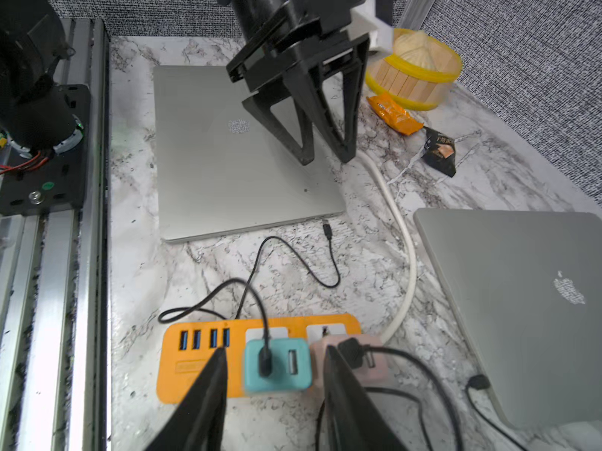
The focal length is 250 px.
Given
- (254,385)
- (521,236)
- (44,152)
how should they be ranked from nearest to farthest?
(254,385) < (44,152) < (521,236)

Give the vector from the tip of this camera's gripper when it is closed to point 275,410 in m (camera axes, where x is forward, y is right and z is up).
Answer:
(0.109, -0.013, -0.090)

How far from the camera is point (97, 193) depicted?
0.857 ft

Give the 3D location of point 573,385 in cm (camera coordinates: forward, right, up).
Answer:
(27.3, 25.9, -14.3)

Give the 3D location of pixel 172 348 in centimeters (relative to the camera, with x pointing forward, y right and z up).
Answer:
(18.1, -9.5, -8.5)

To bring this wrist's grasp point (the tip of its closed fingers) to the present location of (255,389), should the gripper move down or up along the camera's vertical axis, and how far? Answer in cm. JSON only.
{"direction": "down", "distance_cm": 3.8}

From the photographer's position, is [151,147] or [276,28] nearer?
[276,28]

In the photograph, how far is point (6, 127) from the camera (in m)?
0.226

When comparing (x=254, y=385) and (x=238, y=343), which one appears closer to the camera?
(x=254, y=385)

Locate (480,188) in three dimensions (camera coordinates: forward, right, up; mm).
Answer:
(421, 276, 55)

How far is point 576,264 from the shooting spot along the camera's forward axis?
36.2 cm

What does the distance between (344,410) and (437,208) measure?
1.104ft

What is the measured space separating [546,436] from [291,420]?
0.731 ft

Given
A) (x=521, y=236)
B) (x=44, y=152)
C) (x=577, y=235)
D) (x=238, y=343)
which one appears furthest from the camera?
(x=577, y=235)

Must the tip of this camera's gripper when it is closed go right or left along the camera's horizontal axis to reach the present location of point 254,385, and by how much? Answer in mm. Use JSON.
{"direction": "left", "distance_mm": 19}

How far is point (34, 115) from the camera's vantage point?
0.225 meters

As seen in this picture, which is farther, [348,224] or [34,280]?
[348,224]

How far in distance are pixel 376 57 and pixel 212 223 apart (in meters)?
0.217

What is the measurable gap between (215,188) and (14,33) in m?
0.195

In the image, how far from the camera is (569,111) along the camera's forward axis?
19.40 inches

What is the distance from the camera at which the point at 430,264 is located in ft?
1.052

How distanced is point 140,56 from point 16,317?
1.348 ft

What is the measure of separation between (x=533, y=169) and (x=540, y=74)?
0.577 ft

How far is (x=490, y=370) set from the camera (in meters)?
0.258

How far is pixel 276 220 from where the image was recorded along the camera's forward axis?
0.286 metres

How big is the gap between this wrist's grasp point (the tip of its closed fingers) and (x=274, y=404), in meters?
0.141

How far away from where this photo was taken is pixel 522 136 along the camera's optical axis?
553 mm
